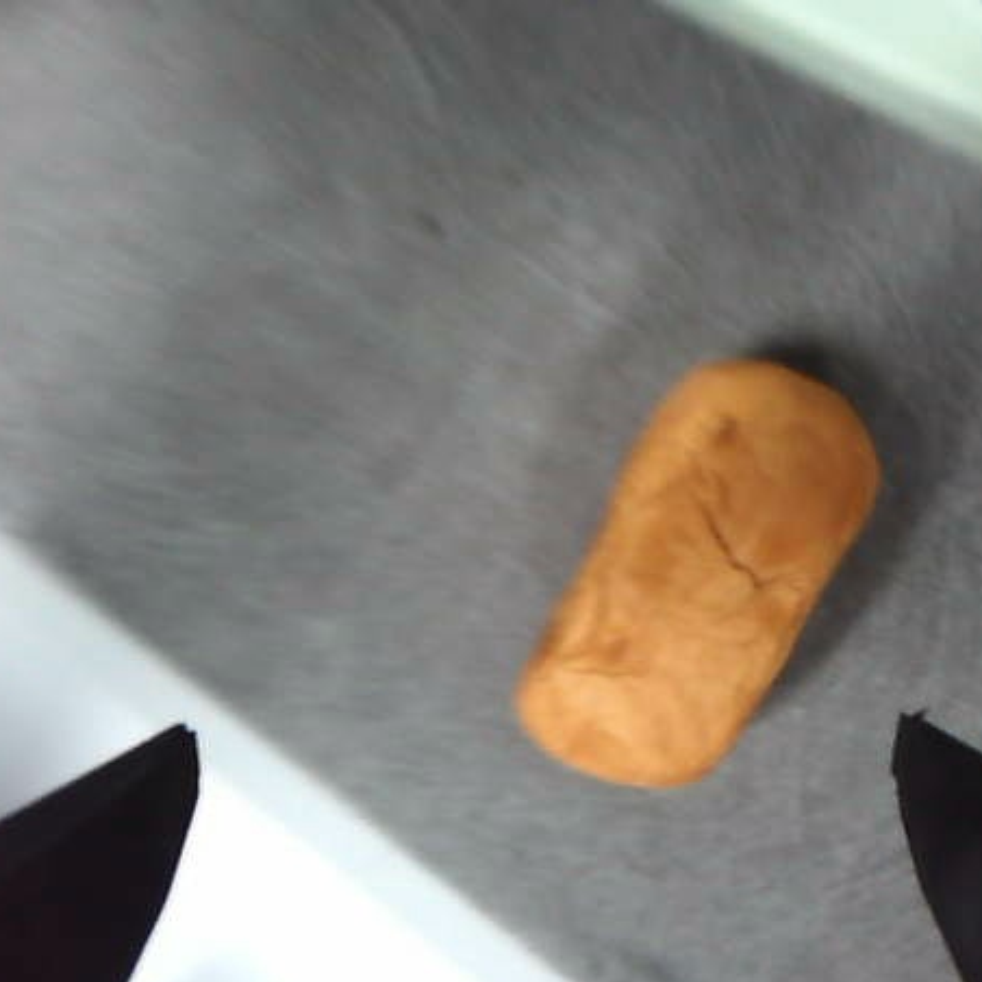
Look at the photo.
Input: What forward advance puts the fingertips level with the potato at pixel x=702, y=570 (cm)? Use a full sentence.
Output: Projected onto the approach axis, the distance from the fingertips to the potato at pixel x=702, y=570 comes to 6.1 cm.
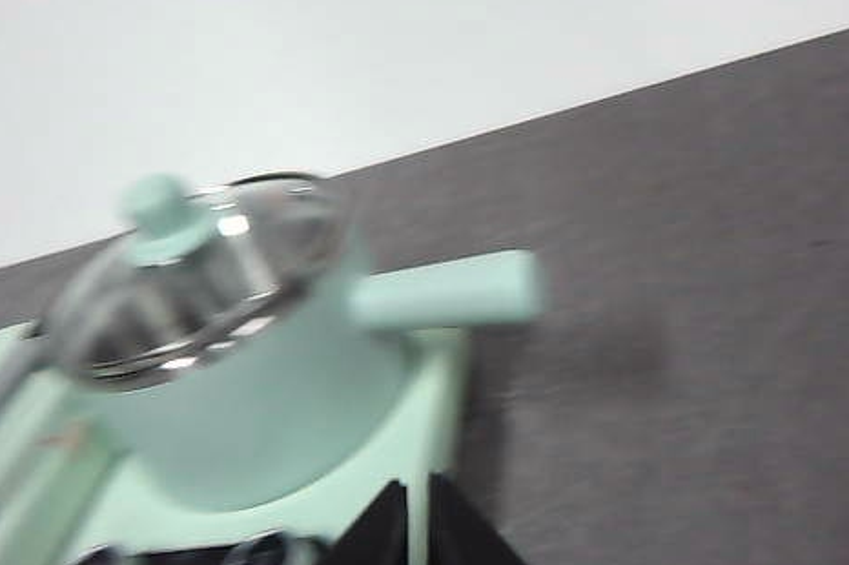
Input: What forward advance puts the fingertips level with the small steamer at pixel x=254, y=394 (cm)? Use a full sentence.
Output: Projected onto the approach axis, the distance from the fingertips to the small steamer at pixel x=254, y=394 comes to 20.9 cm.
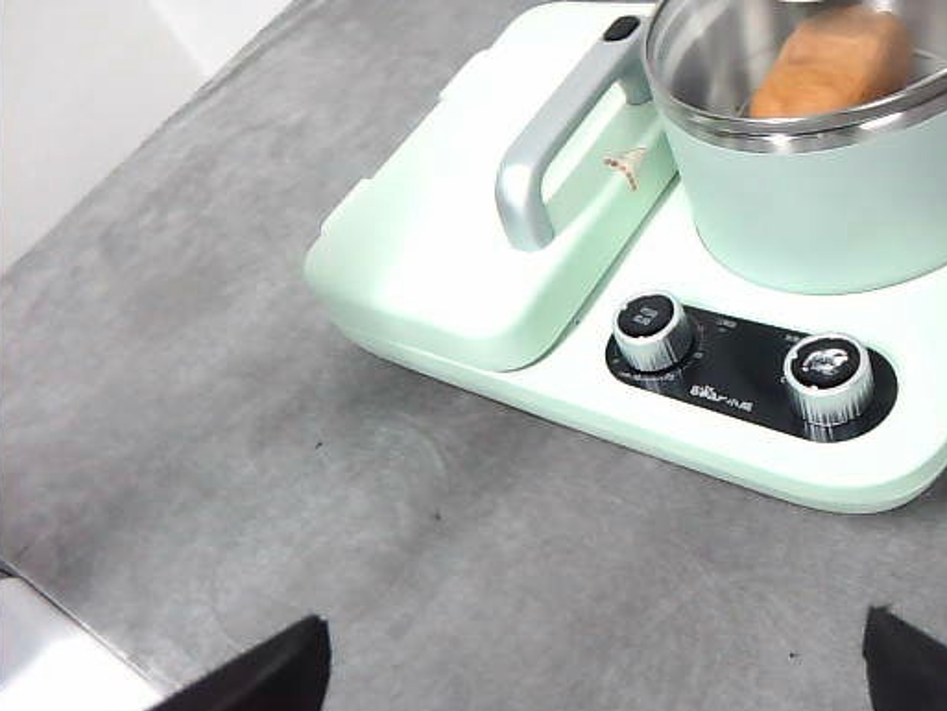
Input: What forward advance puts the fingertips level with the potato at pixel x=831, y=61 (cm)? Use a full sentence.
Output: Projected onto the approach axis, the distance from the fingertips to the potato at pixel x=831, y=61 comes to 25.8 cm.
